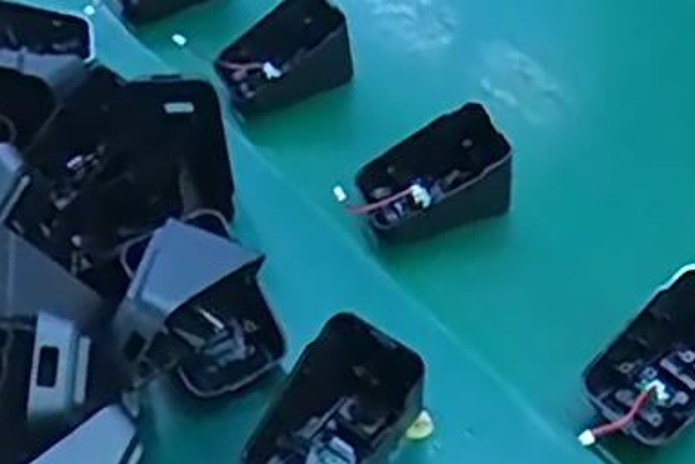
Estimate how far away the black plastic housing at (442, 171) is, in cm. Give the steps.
Endpoints: (360, 196), (511, 149)
Real span ≈ 7.2 cm
Apparent span = √((511 - 360)² + (196 - 149)²) = 158 px
Focal length ≈ 1010 px
Depth = focal length · real span / apparent span = 1010 · 7.2 / 158 = 46.0 cm
